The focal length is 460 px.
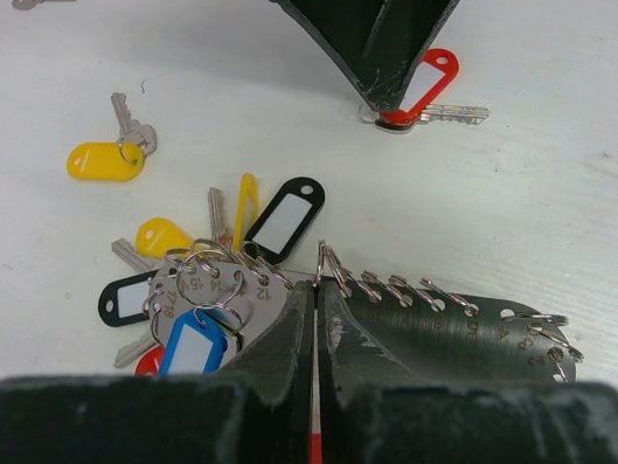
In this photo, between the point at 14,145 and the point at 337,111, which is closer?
the point at 337,111

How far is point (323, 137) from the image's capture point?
0.738 feet

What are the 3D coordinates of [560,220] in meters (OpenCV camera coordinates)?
(0.104, -0.005, 0.184)

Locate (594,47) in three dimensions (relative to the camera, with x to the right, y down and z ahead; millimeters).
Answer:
(134, -87, 208)

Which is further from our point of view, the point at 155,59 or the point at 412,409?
the point at 155,59

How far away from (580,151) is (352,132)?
0.334 ft

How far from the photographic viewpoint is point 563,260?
179 mm

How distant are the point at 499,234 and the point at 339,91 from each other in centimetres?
10.6

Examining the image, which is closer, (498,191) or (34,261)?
(498,191)

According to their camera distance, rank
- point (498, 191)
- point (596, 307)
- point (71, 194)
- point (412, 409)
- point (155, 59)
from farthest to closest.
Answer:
point (155, 59) → point (71, 194) → point (498, 191) → point (596, 307) → point (412, 409)

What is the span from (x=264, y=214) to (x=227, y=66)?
0.101 m

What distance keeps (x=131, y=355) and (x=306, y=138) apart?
0.131m

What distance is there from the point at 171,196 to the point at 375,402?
0.217 metres

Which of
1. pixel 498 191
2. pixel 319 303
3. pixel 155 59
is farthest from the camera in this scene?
pixel 155 59

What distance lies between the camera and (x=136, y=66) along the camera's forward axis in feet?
0.896

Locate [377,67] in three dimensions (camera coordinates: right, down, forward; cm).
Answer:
(2.8, -6.7, 18.4)

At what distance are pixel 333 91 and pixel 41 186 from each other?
17.0 cm

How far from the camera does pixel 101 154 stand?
0.248 m

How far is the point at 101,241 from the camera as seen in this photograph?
234mm

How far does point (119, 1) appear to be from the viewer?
29.7 centimetres

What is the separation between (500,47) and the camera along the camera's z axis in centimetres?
21.9

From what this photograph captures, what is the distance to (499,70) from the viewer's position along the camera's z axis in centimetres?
21.5

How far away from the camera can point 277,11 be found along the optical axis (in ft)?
0.861
